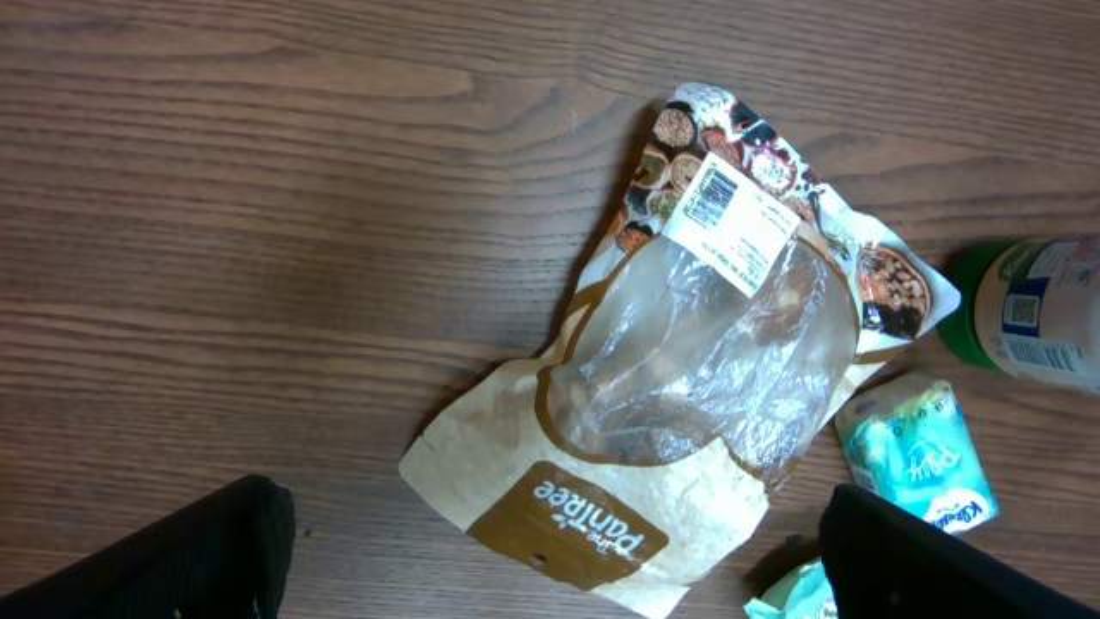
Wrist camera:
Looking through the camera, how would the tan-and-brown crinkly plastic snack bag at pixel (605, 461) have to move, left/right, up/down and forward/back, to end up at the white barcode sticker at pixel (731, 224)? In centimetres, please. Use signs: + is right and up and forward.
(4.9, 9.5, -0.3)
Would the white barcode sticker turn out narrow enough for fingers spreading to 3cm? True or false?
false
